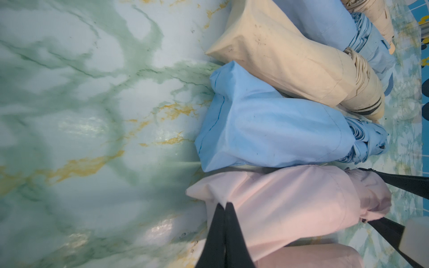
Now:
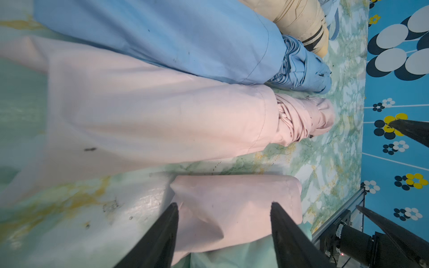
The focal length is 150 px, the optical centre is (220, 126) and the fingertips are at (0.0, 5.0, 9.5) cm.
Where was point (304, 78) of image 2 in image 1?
[367, 156]
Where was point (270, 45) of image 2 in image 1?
[342, 141]
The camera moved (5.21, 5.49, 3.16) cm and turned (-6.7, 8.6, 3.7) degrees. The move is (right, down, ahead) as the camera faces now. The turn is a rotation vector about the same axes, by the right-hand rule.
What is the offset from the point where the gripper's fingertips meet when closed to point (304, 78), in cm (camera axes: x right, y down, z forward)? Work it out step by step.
Same point in image 1: (367, 156)
Lens distortion: small, but non-square pixels can throw off triangulation
Estimated depth ~ 19.4 cm
Right of the camera ~ 10.8 cm
Down from the camera ~ -5.8 cm
Offset = (right, down, depth) - fingertips = (10.8, -5.8, 19.4) - (0.0, 5.0, 9.5) = (10.8, -10.8, 9.9) cm
Would the fingertips close on that exact spot? no
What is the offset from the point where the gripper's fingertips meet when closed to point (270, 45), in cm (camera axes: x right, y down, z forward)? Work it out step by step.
Same point in image 1: (342, 141)
Lens distortion: small, but non-square pixels can throw off triangulation
Estimated depth ~ 13.2 cm
Right of the camera ~ 4.3 cm
Down from the camera ~ -6.7 cm
Offset = (right, down, depth) - fingertips = (4.3, -6.7, 13.2) - (0.0, 5.0, 9.5) = (4.3, -11.7, 3.7) cm
Would the fingertips close on that exact spot? no
